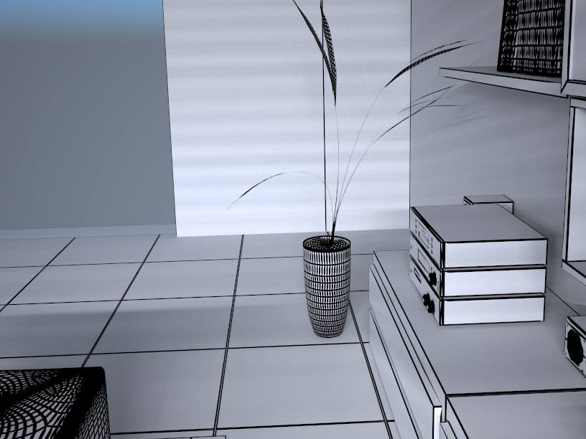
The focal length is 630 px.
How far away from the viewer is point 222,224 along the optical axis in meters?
4.53

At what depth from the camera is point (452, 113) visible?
3353 mm

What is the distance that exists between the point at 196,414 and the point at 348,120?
252cm

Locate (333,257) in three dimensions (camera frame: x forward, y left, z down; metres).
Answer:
(2.79, -0.18, 0.17)

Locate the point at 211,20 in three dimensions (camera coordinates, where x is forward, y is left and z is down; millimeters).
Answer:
(4147, 548, -1335)

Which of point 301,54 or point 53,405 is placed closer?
point 53,405

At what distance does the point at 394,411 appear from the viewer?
7.37 ft

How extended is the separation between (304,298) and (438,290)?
1.49 m

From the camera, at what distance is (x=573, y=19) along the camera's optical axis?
134 cm

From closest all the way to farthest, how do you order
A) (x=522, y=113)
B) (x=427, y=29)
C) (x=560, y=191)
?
(x=560, y=191), (x=522, y=113), (x=427, y=29)

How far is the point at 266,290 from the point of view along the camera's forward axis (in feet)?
11.6

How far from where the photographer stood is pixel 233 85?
4.27m

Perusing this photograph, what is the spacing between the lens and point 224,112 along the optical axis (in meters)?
4.31

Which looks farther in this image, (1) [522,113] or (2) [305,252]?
(2) [305,252]

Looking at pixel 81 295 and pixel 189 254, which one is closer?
pixel 81 295

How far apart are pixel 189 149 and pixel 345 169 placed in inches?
43.1

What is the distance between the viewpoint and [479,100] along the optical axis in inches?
114

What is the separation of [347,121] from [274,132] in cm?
52

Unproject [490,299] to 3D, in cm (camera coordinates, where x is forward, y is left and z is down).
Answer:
(197, -61, 24)

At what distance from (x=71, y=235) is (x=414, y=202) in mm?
2480

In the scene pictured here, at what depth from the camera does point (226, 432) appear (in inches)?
90.1

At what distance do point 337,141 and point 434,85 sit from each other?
3.05ft

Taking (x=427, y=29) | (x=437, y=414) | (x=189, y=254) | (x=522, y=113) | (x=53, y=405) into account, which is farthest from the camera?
(x=189, y=254)
